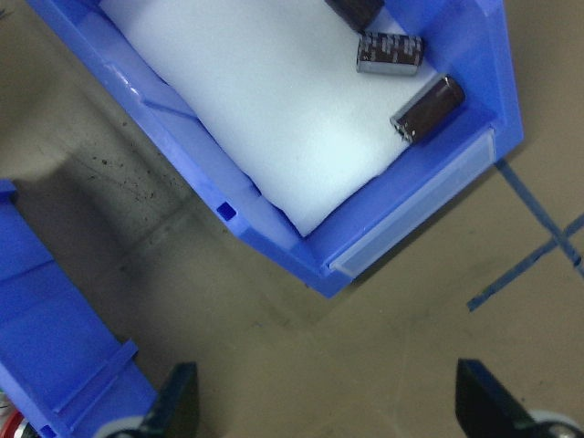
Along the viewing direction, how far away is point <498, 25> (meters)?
0.238m
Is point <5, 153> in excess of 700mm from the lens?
no
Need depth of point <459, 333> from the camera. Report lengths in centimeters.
39.9cm
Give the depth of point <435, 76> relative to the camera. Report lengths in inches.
13.2in
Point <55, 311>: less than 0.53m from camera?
yes
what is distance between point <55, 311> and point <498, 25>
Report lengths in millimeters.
391mm
